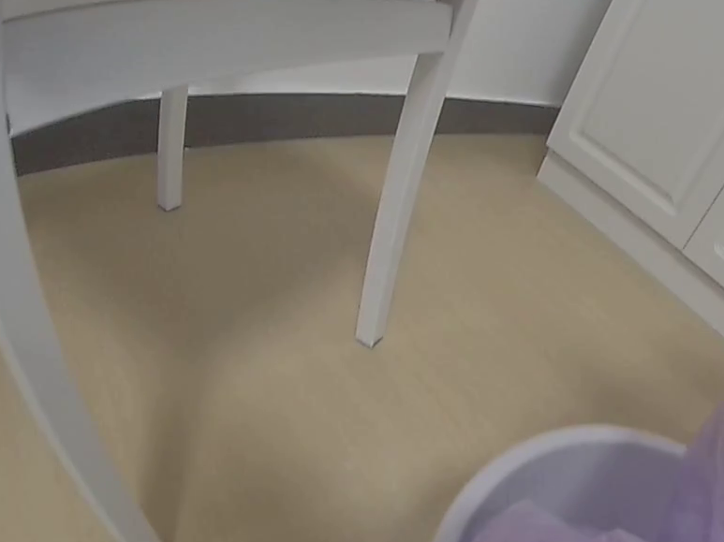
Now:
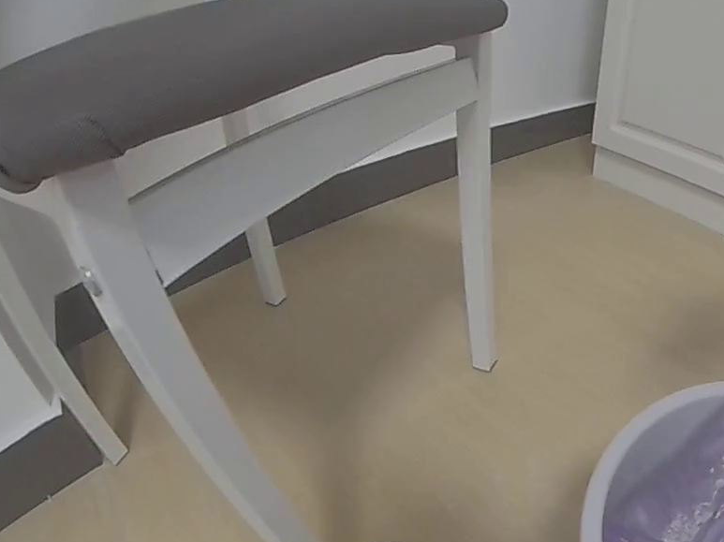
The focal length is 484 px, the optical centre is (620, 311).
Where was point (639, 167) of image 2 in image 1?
[585, 182]
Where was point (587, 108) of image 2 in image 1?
[551, 110]
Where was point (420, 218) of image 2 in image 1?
[349, 167]
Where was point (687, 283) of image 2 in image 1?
[600, 311]
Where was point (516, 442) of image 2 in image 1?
[380, 431]
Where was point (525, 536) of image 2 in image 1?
[365, 538]
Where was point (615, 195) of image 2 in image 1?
[553, 203]
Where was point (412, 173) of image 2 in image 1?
[357, 117]
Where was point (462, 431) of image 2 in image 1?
[324, 404]
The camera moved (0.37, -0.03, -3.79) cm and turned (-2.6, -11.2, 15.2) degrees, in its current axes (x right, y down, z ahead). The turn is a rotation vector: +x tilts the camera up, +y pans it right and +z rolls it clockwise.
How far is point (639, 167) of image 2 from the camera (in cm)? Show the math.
Same point in image 1: (585, 182)
Lens distortion: small
Without the rotation = (585, 182) rotated by (2.6, 11.2, -15.2) degrees = (643, 160)
Parallax in y = 160 - 167 = -7 px, too small to triangulate
Estimated depth: about 105.2 cm
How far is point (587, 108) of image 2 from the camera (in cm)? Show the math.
Same point in image 1: (551, 110)
Lens distortion: too large to triangulate
Estimated depth: about 132.2 cm
